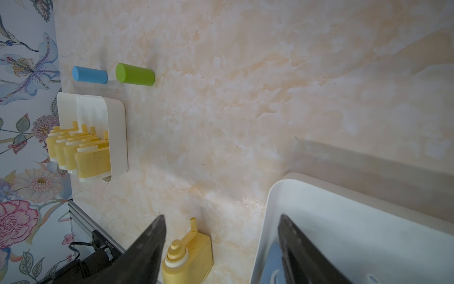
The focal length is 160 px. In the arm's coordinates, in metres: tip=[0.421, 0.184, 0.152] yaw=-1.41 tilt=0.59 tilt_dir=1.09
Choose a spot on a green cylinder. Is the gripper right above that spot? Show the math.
Green cylinder: at (130, 74)
Going straight down, the gripper lands at: (271, 164)
Offset right in the image: about -0.225 m
Offset up in the image: about 0.125 m
Image right, in the arm's axes = (cos(yaw), sin(yaw)) = (cos(-1.41), sin(-1.41)) = (0.160, -0.987)
Image up, in the arm's axes = (-sin(yaw), cos(yaw)) = (0.987, 0.160)
Move = offset right * image right + offset up * image up = -0.225 * (0.160, -0.987) + 0.125 * (0.987, 0.160) = (0.087, 0.242) m
New position = tip + move = (0.421, 0.184) + (0.087, 0.242) = (0.508, 0.426) m
Length of the move = sqrt(0.087^2 + 0.242^2) = 0.257 m
Lined up (within 0.02 m)? 0.257 >= 0.02, so no
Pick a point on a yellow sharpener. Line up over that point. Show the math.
Yellow sharpener: at (186, 265)
Going straight down, the gripper lands at: (271, 164)
Offset right in the image: about -0.103 m
Offset up in the image: about -0.142 m
Image right, in the arm's axes = (cos(yaw), sin(yaw)) = (cos(-1.41), sin(-1.41)) = (0.160, -0.987)
Image up, in the arm's axes = (-sin(yaw), cos(yaw)) = (0.987, 0.160)
Move = offset right * image right + offset up * image up = -0.103 * (0.160, -0.987) + (-0.142) * (0.987, 0.160) = (-0.157, 0.079) m
New position = tip + move = (0.421, 0.184) + (-0.157, 0.079) = (0.264, 0.263) m
Length of the move = sqrt((-0.157)^2 + 0.079^2) = 0.176 m
Lined up to begin with (within 0.02 m)? 0.176 >= 0.02, so no
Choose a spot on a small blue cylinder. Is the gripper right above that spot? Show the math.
Small blue cylinder: at (84, 74)
Going straight down, the gripper lands at: (271, 164)
Offset right in the image: about -0.391 m
Offset up in the image: about 0.142 m
Image right, in the arm's axes = (cos(yaw), sin(yaw)) = (cos(-1.41), sin(-1.41)) = (0.160, -0.987)
Image up, in the arm's axes = (-sin(yaw), cos(yaw)) = (0.987, 0.160)
Move = offset right * image right + offset up * image up = -0.391 * (0.160, -0.987) + 0.142 * (0.987, 0.160) = (0.078, 0.409) m
New position = tip + move = (0.421, 0.184) + (0.078, 0.409) = (0.499, 0.593) m
Length of the move = sqrt(0.078^2 + 0.409^2) = 0.416 m
Lined up (within 0.02 m)? 0.416 >= 0.02, so no
